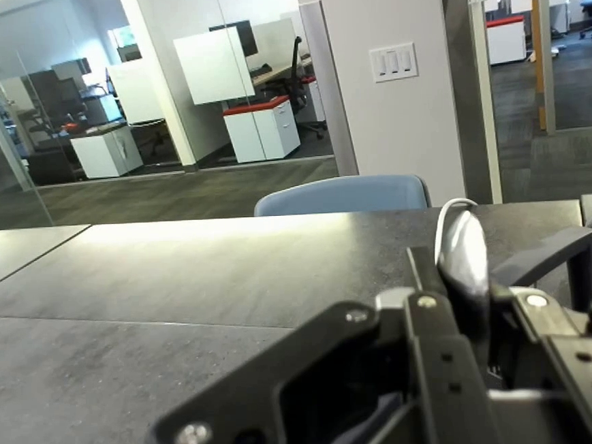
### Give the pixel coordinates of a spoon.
column 467, row 252

